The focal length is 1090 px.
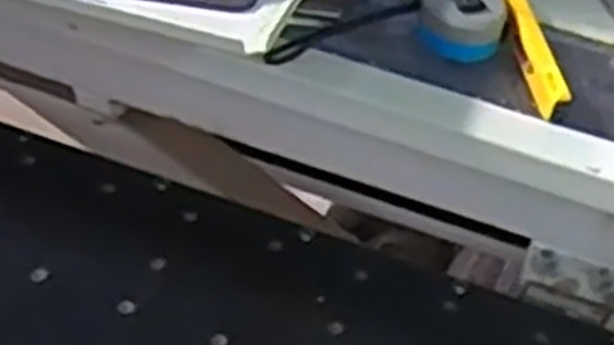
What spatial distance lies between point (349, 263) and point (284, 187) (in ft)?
2.61

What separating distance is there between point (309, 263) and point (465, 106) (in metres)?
0.18

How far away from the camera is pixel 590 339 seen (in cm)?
80.0

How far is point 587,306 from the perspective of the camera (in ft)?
3.63

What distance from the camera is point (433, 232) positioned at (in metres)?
1.62

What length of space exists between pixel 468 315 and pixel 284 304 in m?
0.14

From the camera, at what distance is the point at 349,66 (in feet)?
2.60

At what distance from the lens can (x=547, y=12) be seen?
2.756 feet

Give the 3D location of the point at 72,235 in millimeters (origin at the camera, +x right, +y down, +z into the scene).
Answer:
(-178, 48, 839)

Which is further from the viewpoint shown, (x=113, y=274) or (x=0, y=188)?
(x=0, y=188)

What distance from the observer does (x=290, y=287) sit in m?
0.81

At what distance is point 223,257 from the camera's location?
0.83 meters

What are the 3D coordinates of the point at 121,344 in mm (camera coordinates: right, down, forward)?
(-128, 119, 766)

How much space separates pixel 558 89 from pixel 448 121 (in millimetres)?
79

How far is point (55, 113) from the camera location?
59.64 inches

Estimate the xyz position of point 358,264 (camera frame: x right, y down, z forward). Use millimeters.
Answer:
(39, 70, 833)

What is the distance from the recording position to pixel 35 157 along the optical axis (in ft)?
2.99

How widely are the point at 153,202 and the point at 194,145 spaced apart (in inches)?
23.01

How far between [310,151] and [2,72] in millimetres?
632
